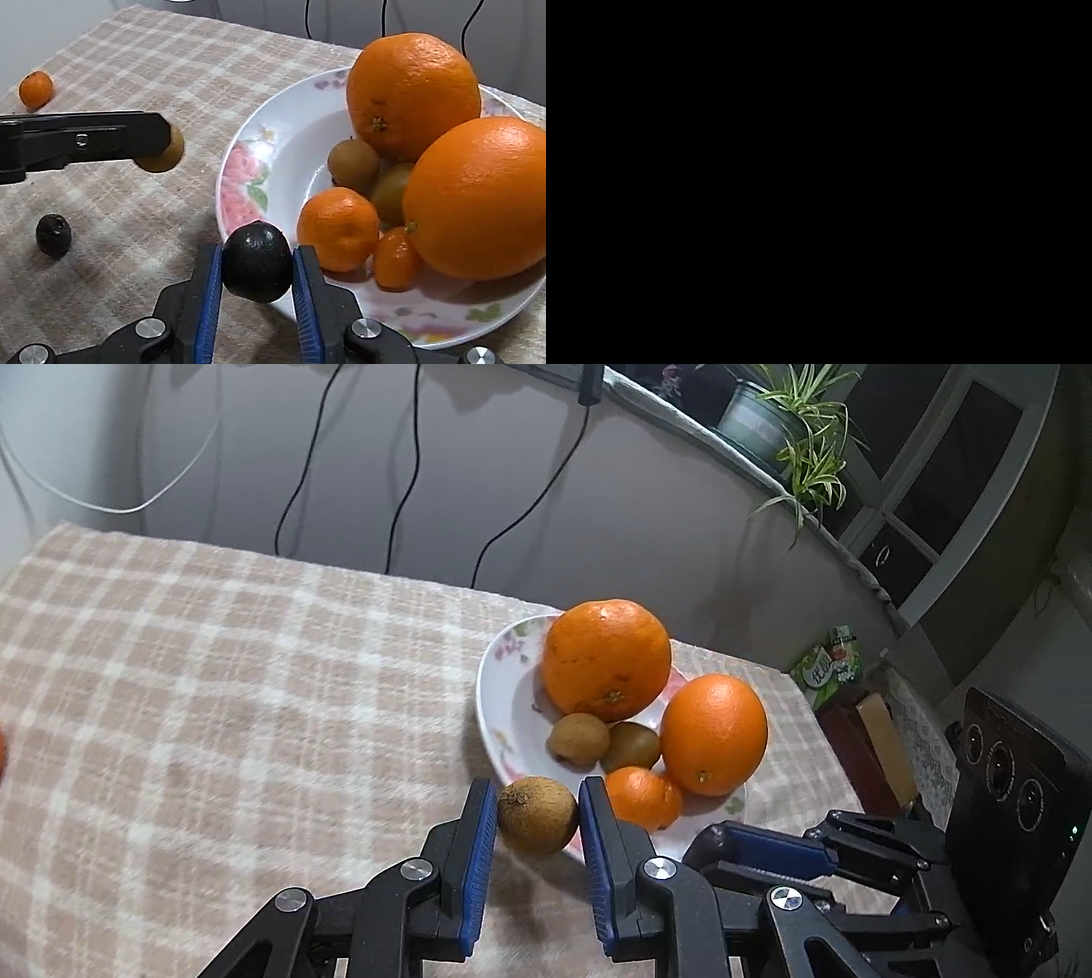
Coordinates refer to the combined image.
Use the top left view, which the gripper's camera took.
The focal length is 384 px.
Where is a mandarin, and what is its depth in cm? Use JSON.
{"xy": [36, 90], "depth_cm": 34.2}
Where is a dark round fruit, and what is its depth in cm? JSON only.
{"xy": [257, 270], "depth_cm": 11.6}
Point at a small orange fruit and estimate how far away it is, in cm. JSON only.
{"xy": [398, 257], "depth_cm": 15.2}
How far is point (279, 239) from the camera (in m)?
0.122
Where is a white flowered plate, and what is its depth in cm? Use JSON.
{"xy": [282, 145], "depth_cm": 21.9}
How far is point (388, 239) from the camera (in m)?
0.157
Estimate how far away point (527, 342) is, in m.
0.128
